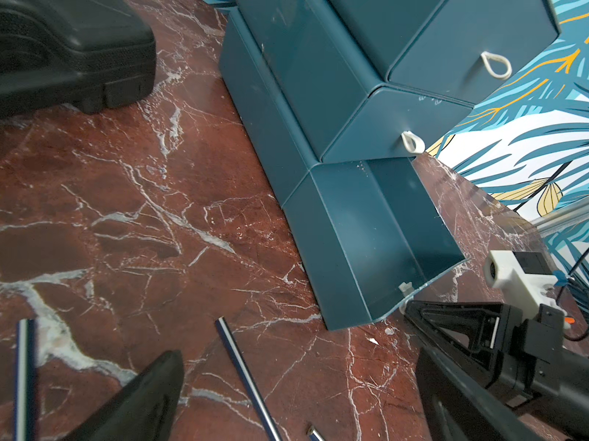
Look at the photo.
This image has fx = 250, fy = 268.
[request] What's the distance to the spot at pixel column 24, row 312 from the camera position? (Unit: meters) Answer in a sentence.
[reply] The camera's distance to the spot at pixel column 24, row 312 comes out to 0.145 m.
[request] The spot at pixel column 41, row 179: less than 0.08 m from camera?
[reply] No
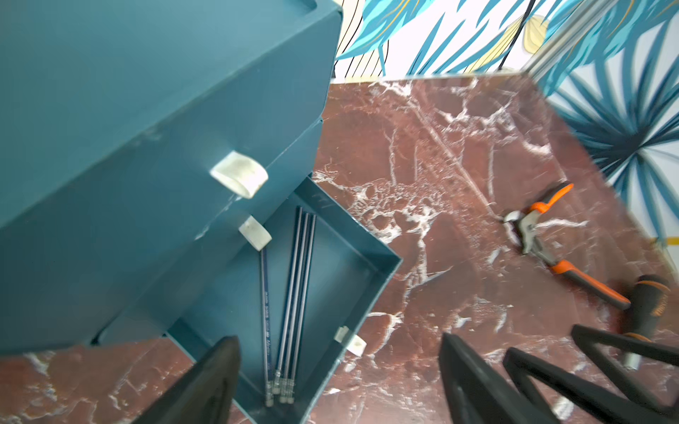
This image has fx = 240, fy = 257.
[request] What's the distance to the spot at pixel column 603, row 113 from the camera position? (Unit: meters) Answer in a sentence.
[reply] The camera's distance to the spot at pixel column 603, row 113 comes out to 0.513 m.
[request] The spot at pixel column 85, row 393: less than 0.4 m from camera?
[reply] Yes
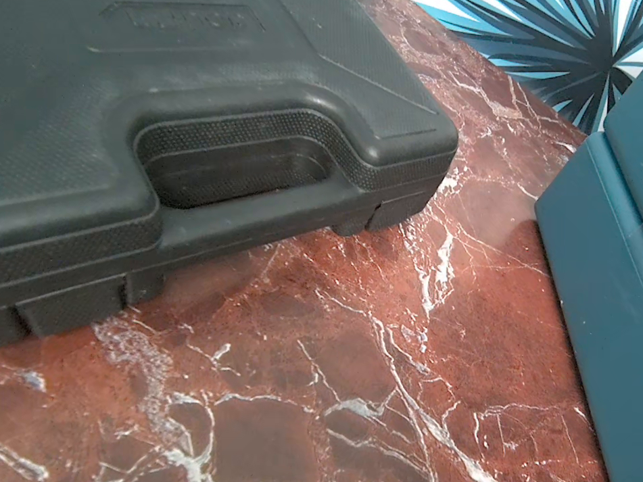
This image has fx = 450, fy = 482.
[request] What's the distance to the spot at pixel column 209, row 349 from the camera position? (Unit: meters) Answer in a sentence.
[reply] The camera's distance to the spot at pixel column 209, row 349 comes out to 0.213 m.
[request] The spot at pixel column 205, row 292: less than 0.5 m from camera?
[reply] Yes
